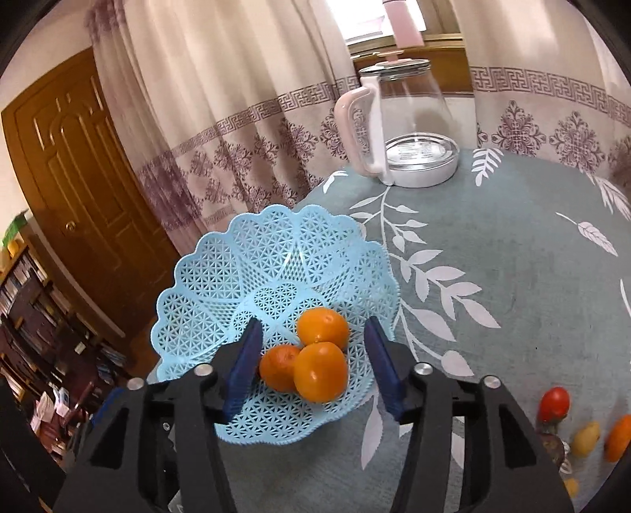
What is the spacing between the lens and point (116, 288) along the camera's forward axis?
126.2cm

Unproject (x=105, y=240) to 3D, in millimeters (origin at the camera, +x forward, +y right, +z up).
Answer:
(1167, -1374, 130)

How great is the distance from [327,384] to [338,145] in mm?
547

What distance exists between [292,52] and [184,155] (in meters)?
0.776

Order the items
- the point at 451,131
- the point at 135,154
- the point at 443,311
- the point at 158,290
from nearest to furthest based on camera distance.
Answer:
the point at 443,311 → the point at 451,131 → the point at 135,154 → the point at 158,290

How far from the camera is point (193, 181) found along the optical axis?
40.63 inches

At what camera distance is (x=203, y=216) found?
1.135 m

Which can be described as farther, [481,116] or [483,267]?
[481,116]

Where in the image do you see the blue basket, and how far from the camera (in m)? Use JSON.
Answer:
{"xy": [221, 276], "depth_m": 0.256}

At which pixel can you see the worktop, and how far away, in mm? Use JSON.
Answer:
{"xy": [493, 256], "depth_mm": 197}

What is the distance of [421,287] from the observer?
20.7 centimetres

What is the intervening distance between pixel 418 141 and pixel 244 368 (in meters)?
0.395

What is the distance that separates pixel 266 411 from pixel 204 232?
140.8cm

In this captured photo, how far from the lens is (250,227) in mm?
260

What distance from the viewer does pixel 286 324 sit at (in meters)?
0.221

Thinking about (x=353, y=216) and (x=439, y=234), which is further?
(x=353, y=216)

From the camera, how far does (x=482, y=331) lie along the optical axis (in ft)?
0.508

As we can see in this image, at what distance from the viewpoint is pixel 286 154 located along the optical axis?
66.5 centimetres

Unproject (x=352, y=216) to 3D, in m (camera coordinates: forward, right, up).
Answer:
(0.316, 0.052, 0.058)
